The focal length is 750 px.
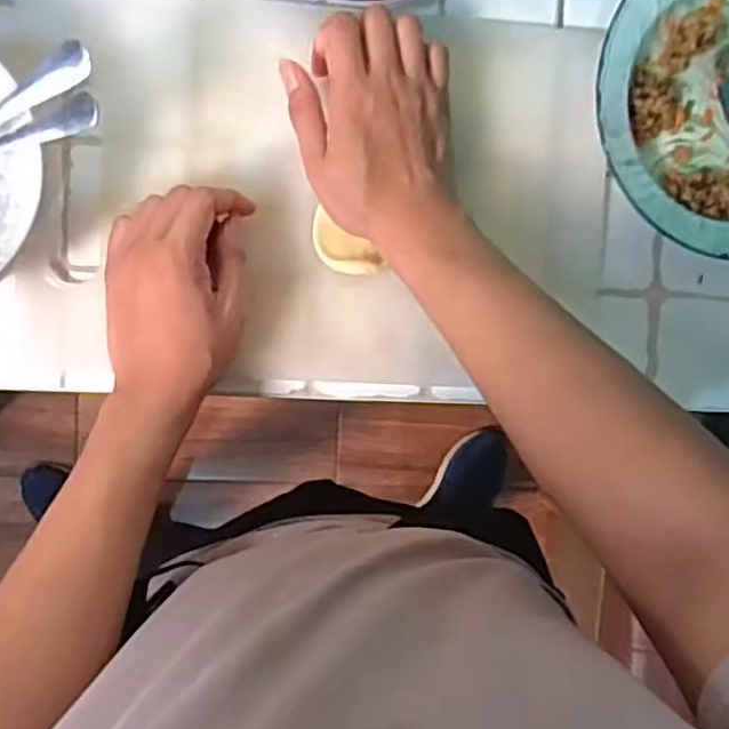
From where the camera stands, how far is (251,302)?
52.0 cm

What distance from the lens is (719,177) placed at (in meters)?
0.57

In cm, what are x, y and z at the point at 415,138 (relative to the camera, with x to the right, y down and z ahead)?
(3.0, -13.8, 48.9)

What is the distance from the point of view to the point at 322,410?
4.590 ft

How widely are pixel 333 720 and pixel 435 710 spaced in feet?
0.13

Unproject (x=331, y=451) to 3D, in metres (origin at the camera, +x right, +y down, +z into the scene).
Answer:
(-0.065, 0.170, 1.421)

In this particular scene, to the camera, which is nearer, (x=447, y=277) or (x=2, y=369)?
(x=447, y=277)

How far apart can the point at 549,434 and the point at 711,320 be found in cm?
25.5

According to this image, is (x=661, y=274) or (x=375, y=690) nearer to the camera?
(x=375, y=690)

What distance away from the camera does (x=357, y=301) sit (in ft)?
1.75

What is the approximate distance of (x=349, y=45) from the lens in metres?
0.49

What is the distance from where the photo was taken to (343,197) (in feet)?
1.60

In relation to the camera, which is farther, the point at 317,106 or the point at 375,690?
the point at 317,106

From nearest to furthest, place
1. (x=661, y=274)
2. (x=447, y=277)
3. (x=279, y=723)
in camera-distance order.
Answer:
(x=279, y=723)
(x=447, y=277)
(x=661, y=274)

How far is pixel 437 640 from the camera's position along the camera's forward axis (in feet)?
1.03

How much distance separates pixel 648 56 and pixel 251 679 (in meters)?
0.50

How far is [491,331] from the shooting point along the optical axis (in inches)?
16.55

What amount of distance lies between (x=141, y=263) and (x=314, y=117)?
0.14 meters

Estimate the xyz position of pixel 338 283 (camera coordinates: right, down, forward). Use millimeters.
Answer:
(-19, -53, 529)

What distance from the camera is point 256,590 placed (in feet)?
1.18

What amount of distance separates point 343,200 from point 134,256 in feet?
0.44

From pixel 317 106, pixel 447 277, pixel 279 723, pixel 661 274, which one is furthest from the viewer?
pixel 661 274

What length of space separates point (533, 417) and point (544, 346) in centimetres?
3.7
